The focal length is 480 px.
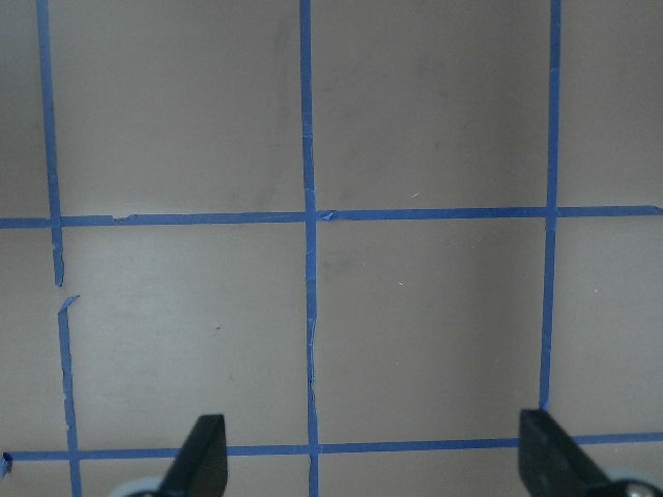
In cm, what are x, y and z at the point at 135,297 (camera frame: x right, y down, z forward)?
(-19.3, 4.6, 46.9)

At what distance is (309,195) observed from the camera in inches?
18.15

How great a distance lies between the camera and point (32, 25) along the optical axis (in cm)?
43.5

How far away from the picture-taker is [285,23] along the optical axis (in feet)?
1.446

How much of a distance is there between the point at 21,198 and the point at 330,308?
0.312 meters

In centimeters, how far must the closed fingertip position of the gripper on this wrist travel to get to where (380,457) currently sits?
37.2

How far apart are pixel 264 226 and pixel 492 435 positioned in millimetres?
317

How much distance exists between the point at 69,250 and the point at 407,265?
326mm

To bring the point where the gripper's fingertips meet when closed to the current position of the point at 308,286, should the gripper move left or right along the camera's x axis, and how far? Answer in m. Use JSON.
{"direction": "left", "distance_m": 0.037}

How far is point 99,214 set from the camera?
458 mm

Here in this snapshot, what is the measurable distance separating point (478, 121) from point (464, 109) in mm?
18

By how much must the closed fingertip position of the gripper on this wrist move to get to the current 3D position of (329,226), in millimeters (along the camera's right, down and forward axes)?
(-15, -81, 305)

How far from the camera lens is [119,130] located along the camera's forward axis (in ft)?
1.472

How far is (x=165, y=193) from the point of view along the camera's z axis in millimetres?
457

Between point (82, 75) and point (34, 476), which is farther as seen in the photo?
point (34, 476)

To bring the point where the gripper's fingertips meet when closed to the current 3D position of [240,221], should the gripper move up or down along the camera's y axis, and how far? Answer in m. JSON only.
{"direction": "up", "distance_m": 0.086}

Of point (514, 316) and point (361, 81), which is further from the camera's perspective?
point (514, 316)

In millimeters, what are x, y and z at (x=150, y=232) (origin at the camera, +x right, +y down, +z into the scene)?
(-175, -17, 461)

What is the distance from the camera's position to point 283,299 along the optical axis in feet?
1.552

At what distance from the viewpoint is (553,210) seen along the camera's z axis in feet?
1.538

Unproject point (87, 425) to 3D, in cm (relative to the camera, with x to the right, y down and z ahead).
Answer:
(-24.7, 17.6, 48.3)

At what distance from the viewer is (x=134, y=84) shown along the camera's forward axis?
444mm

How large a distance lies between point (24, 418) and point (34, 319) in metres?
0.104

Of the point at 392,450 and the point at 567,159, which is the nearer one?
the point at 567,159

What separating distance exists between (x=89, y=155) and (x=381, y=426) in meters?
0.389
